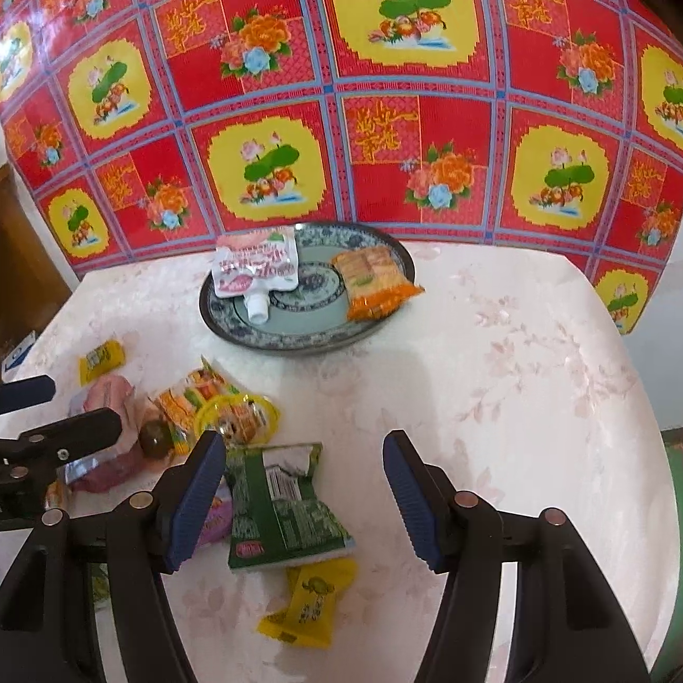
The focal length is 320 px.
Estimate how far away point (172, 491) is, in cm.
7.7
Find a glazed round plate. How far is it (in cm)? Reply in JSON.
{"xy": [299, 342], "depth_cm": 21.7}
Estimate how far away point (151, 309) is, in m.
0.29
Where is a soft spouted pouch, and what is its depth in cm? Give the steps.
Position in the image: (255, 268)
Endpoints: (213, 283), (298, 270)
Apparent size = sqrt((298 - 213)^2 + (283 - 270)^2) = 86 px
True size: about 7.0 cm
Depth = focal length * true size / apparent size = 320 * 7.0 / 86 = 26.0 cm
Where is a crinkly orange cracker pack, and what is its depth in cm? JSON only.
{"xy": [373, 281], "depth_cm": 20.1}
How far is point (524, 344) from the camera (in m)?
0.19
